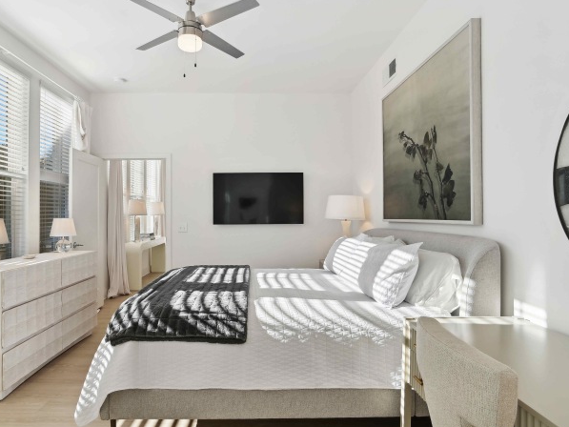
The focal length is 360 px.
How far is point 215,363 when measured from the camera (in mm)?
1811

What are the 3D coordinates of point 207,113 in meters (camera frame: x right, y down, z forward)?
(-1.06, -1.35, 4.82)

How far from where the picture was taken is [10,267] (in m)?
2.46

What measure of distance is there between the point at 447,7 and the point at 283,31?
132 cm

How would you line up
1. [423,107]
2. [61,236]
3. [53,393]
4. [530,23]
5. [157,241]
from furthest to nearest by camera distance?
[157,241] → [61,236] → [423,107] → [53,393] → [530,23]

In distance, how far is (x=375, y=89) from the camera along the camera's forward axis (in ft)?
13.2

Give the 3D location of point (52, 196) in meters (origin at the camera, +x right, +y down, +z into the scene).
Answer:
(-2.62, -0.19, 3.86)

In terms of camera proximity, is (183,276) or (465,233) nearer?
(465,233)

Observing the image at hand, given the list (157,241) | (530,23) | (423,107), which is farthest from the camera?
(157,241)

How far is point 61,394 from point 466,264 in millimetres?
2791

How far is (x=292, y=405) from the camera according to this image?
1.86 metres

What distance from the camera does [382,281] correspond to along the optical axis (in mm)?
2261

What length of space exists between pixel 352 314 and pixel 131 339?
3.94 feet

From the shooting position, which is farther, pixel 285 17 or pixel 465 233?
pixel 285 17

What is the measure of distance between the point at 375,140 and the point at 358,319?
2.56m

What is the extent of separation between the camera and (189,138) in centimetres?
480

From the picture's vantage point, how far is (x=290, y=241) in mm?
4877

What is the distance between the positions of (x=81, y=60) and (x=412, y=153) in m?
3.49

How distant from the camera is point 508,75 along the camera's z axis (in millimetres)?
2060

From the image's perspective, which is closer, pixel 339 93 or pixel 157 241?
pixel 339 93

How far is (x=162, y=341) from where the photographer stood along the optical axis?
5.93 ft

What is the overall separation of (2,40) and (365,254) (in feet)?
11.8

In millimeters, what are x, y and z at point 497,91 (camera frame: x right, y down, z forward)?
(1211, -700, 2153)
